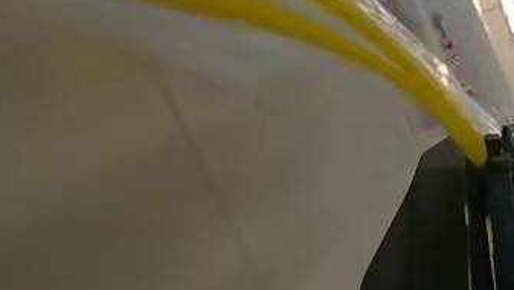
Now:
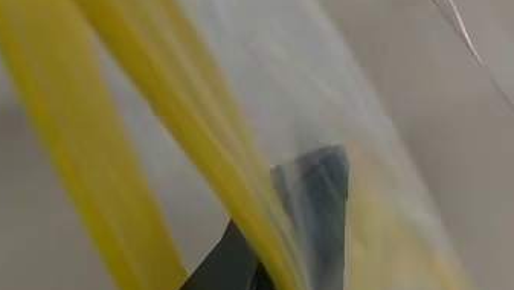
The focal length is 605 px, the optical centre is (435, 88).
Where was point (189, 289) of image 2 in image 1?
on the gripper
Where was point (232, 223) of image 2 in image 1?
on the gripper
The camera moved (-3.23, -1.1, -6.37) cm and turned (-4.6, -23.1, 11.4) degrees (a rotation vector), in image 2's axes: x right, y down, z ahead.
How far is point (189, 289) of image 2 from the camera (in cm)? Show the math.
Same point in image 1: it moves with the camera, so can't triangulate
Depth by eye: about 6.6 cm
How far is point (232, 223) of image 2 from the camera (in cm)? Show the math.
Same point in image 1: it moves with the camera, so can't triangulate
Depth by eye: about 7.3 cm
